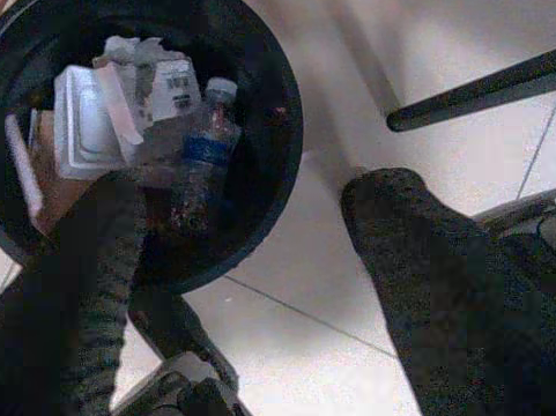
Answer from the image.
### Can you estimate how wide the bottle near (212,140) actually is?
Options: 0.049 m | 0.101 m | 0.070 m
0.049 m

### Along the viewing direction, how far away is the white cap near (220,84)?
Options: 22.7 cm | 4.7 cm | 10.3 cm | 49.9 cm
49.9 cm

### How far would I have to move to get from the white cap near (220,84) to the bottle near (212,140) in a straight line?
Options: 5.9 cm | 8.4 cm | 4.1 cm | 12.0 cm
5.9 cm

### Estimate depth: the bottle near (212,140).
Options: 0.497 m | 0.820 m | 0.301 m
0.497 m

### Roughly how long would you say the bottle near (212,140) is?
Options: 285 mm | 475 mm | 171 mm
171 mm

